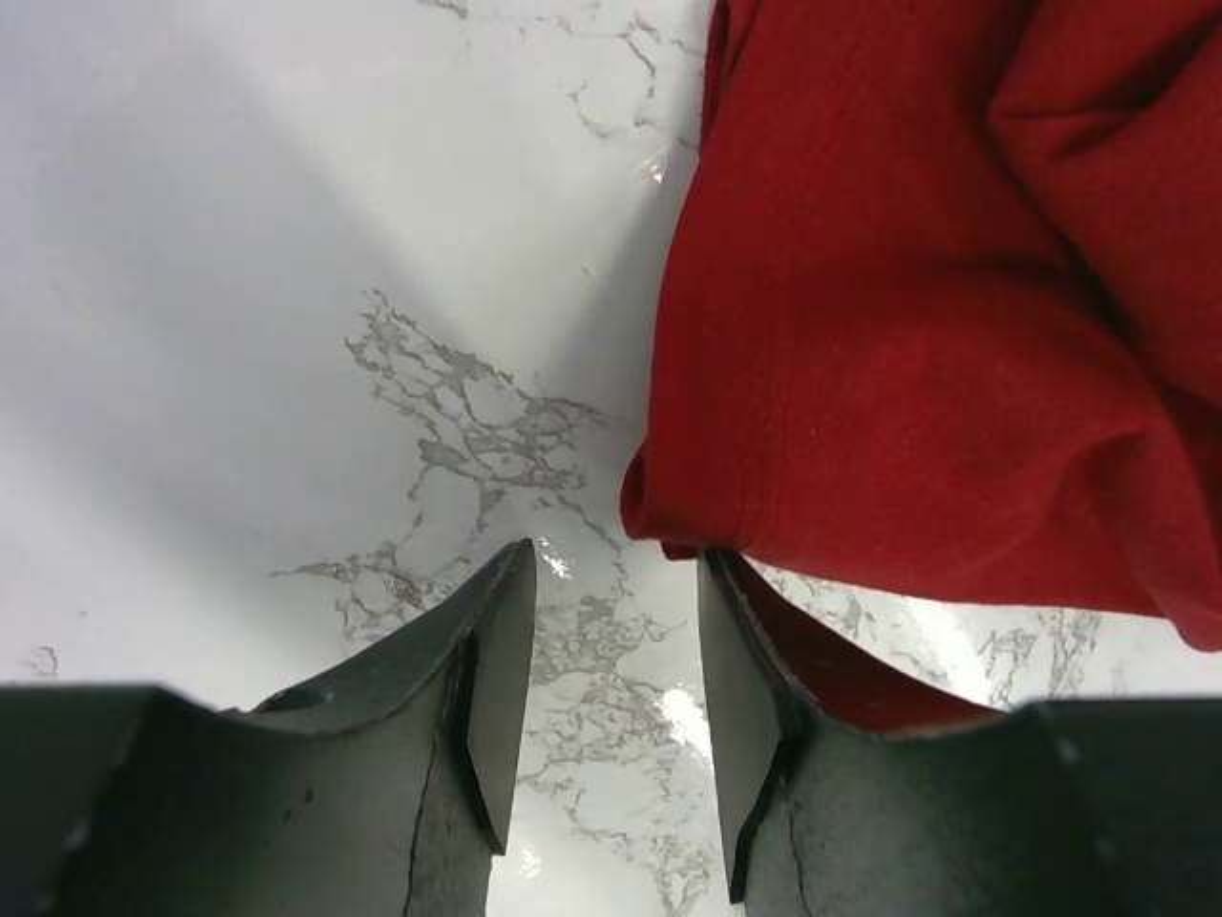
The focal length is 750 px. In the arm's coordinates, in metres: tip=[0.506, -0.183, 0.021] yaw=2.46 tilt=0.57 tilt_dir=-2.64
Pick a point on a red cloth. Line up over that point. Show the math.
Red cloth: pixel (940, 344)
Spot straight below the gripper: (605, 539)
Gap right in the picture ≈ 0.056 m
Gap up in the picture ≈ 0.043 m
Picture right, in the arm's axes = (cos(yaw), sin(yaw)) = (cos(2.46), sin(2.46)) = (-0.777, 0.630)
Picture up, in the arm's axes = (-sin(yaw), cos(yaw)) = (-0.630, -0.777)
Move = gap right × picture right + gap up × picture up = 0.056 × (-0.777, 0.630) + 0.043 × (-0.630, -0.777) = (-0.071, 0.002) m
Target = tip + move = (0.506, -0.183) + (-0.071, 0.002) = (0.435, -0.181) m
Length of the move = √((-0.071)² + 0.002²) = 0.071 m
Lined up to begin with (within 0.02 m)? 0.071 ≥ 0.02, so no
